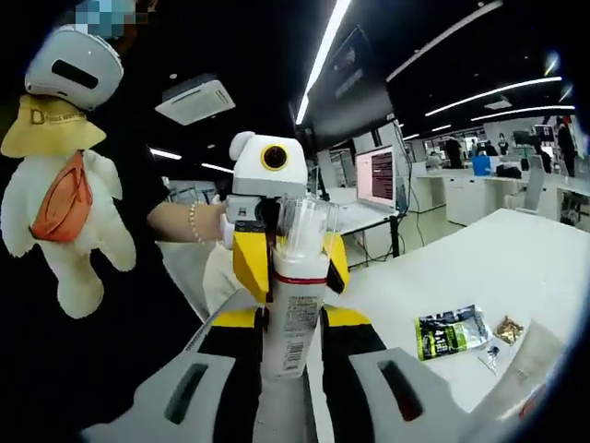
Between the surface at (330,107) and the surface at (372,311), what's closest to the camera?
The surface at (372,311) is closer.

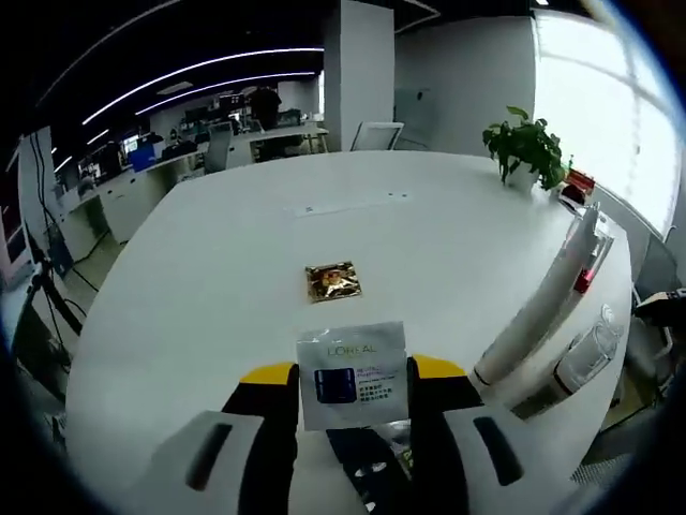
Between the surface at (259,217) and the table located at (214,279), what's closest to the camera?
The table located at (214,279) is closer.

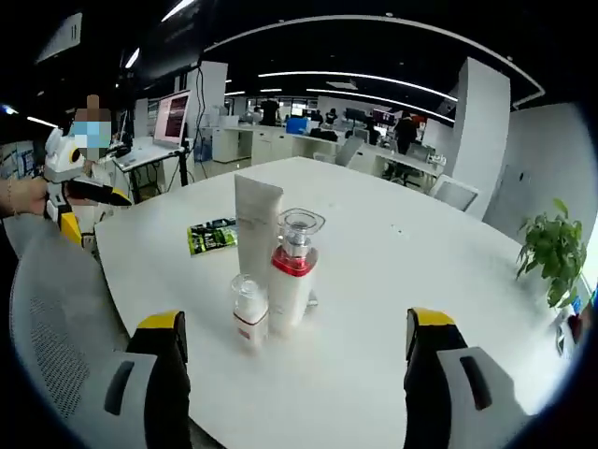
Between the surface at (328,77) and the red-collared pump bottle located at (294,271), what's closest to the camera?
The red-collared pump bottle located at (294,271) is closer.

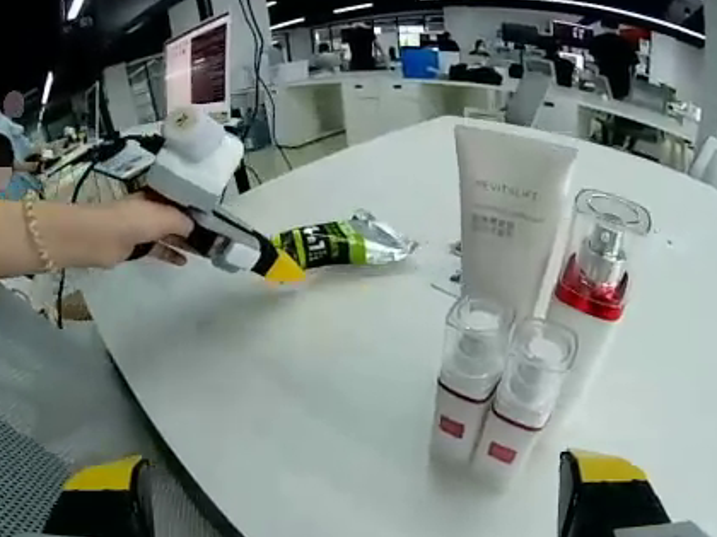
Between the white tube located at (511,215) and the pouch located at (340,242), what's closest to the camera?
The white tube is closer.

